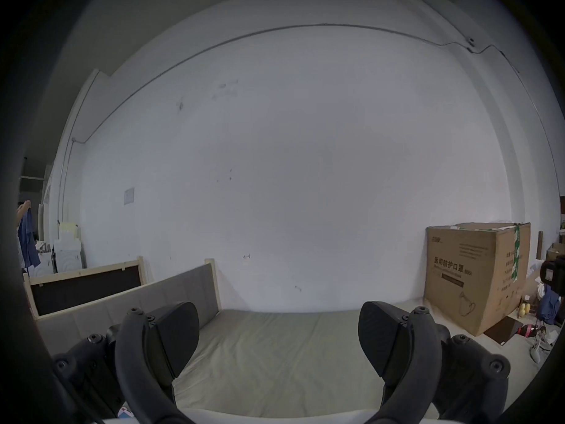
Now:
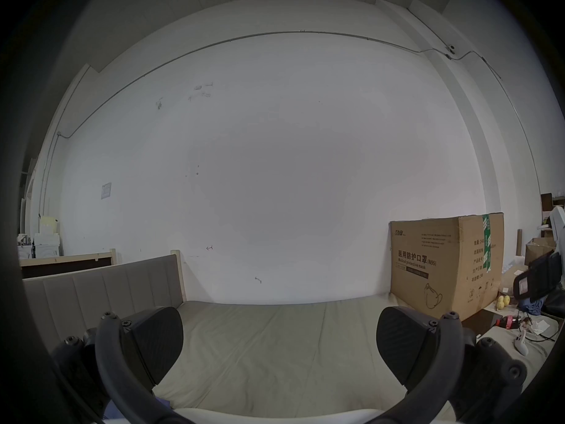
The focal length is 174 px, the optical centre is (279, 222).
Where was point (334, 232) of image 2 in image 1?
[374, 239]
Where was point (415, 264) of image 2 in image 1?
[451, 272]
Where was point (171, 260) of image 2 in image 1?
[206, 270]
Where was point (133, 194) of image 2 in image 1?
[159, 200]
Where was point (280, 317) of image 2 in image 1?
[323, 326]
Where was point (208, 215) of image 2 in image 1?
[244, 223]
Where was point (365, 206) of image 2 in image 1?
[404, 212]
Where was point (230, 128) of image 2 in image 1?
[263, 130]
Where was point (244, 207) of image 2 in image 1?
[283, 214]
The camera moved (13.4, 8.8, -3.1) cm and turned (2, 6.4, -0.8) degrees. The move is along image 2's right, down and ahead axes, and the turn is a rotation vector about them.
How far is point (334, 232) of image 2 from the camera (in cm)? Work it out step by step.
Same point in image 1: (374, 239)
Lens distortion: too large to triangulate
Estimated depth ≈ 108.5 cm
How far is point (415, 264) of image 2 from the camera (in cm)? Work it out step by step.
Same point in image 1: (451, 272)
Lens distortion: too large to triangulate
Estimated depth ≈ 76.1 cm
